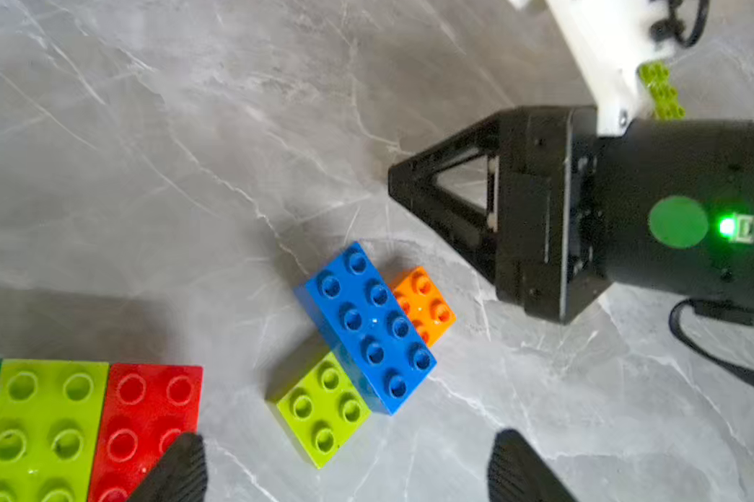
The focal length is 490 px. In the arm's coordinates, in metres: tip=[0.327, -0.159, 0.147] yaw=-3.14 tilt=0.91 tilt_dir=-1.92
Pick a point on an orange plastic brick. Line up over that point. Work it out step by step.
Orange plastic brick: pixel (415, 291)
Spot straight below the gripper: (222, 417)
Gap right in the image ≈ 0.085 m
Gap up in the image ≈ 0.053 m
Image right, in the arm's axes = (cos(yaw), sin(yaw)) = (cos(-3.14), sin(-3.14)) = (-1.000, -0.002)
Image up, in the arm's axes = (-sin(yaw), cos(yaw)) = (0.002, -1.000)
Move = gap right · image right + gap up · image up = 0.085 · (-1.000, -0.002) + 0.053 · (0.002, -1.000) = (-0.085, -0.053) m
Goal = tip + move = (0.327, -0.159) + (-0.085, -0.053) = (0.242, -0.212) m
Distance to move = √((-0.085)² + (-0.053)²) = 0.100 m
Lined up before the move (within 0.02 m)? 0.100 ≥ 0.02, so no
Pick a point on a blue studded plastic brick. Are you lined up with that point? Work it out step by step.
Blue studded plastic brick: pixel (377, 345)
Spot straight below the gripper: (222, 417)
Gap right in the image ≈ 0.056 m
Gap up in the image ≈ 0.027 m
Image right, in the arm's axes = (cos(yaw), sin(yaw)) = (cos(-3.14), sin(-3.14)) = (-1.000, -0.002)
Image up, in the arm's axes = (-sin(yaw), cos(yaw)) = (0.002, -1.000)
Move = gap right · image right + gap up · image up = 0.056 · (-1.000, -0.002) + 0.027 · (0.002, -1.000) = (-0.056, -0.027) m
Goal = tip + move = (0.327, -0.159) + (-0.056, -0.027) = (0.271, -0.186) m
Distance to move = √((-0.056)² + (-0.027)²) = 0.062 m
Lined up (within 0.02 m)? 0.062 ≥ 0.02, so no
